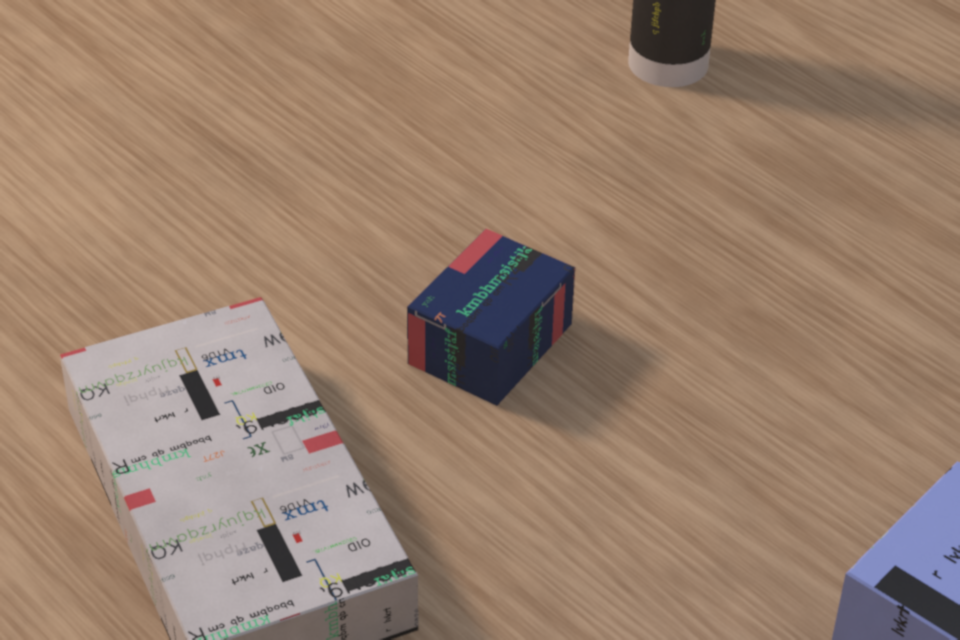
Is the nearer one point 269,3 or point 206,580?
point 206,580

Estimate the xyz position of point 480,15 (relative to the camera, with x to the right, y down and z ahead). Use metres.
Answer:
(0.000, -0.172, 1.186)

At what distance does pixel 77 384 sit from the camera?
36.00 inches

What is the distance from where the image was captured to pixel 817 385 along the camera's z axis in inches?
38.31

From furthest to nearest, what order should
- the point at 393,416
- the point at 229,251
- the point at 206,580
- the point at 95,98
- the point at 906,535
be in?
the point at 95,98
the point at 229,251
the point at 393,416
the point at 206,580
the point at 906,535

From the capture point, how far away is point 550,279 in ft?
3.173

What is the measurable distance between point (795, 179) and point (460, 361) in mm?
233

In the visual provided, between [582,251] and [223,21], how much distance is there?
0.274 meters

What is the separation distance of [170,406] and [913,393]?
0.340m

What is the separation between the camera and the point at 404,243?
1.042 m

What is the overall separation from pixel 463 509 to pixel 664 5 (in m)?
0.330

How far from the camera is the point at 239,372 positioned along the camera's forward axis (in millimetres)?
921

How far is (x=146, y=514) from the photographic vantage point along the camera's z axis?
86.0 centimetres

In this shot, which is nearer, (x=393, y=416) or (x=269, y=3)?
(x=393, y=416)

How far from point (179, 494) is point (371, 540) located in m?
0.084

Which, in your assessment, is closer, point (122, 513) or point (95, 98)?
point (122, 513)

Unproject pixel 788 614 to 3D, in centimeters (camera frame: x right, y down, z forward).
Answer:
(12.8, 12.3, 87.4)

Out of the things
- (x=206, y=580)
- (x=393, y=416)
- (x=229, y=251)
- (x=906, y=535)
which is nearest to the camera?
(x=906, y=535)

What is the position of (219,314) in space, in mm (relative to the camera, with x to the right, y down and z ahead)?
(-118, -2, 948)

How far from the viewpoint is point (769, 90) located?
113.9 centimetres

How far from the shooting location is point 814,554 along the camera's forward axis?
898mm

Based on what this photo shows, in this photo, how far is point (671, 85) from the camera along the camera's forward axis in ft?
3.737

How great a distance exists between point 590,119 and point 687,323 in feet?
0.535
